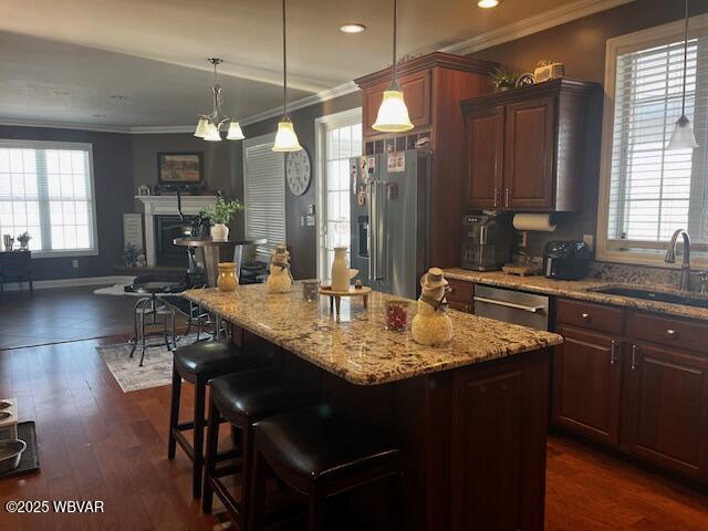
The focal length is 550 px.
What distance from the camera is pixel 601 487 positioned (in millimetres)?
2693

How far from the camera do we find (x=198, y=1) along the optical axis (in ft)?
11.0

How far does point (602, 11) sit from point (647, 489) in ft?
9.12

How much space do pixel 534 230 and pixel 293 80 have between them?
3.01m

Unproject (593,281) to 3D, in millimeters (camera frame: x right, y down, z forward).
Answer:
(1501, 101, 3418)

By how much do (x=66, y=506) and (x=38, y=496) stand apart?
0.20m

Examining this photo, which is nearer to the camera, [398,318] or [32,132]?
[398,318]

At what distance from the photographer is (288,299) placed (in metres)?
2.80

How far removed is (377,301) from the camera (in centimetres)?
277

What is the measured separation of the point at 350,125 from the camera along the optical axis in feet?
19.3

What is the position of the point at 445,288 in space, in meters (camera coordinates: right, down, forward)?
(0.31, 0.08, 1.85)

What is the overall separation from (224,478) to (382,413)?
1.25 metres

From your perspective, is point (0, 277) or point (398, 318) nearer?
point (398, 318)

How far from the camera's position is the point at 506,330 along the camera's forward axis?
2115 mm

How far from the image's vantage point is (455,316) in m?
2.39

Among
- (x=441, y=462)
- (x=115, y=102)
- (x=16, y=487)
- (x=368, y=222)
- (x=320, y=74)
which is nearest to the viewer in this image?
(x=441, y=462)

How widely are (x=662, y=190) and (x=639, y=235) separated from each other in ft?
0.96

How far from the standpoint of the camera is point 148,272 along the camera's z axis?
29.3 ft

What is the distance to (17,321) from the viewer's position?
631cm

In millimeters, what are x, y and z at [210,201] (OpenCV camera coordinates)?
(-2362, -1049, 8992)

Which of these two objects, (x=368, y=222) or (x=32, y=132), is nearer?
(x=368, y=222)

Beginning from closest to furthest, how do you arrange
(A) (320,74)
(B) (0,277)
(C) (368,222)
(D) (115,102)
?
(C) (368,222) < (A) (320,74) < (D) (115,102) < (B) (0,277)

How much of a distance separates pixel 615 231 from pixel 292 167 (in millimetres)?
4354
